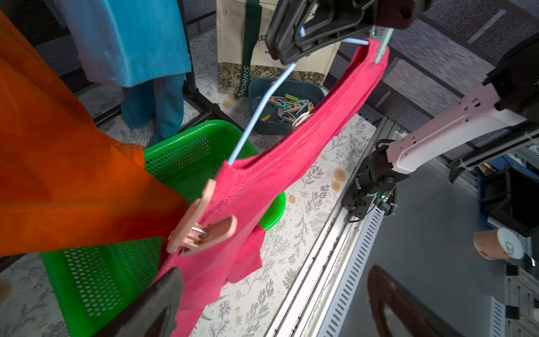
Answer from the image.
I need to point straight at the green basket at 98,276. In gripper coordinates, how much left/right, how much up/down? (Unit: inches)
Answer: To center the green basket at 98,276 on the tool axis, the gripper moves 11.8 in left and 8.5 in down.
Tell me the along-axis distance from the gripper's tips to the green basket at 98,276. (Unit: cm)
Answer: About 14.8 cm, forward only.
